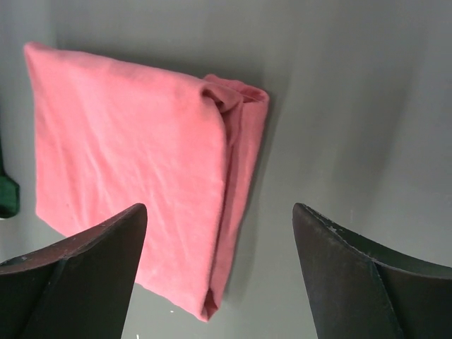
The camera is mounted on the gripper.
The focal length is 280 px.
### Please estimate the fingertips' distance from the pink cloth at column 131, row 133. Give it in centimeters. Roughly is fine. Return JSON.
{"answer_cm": 11}

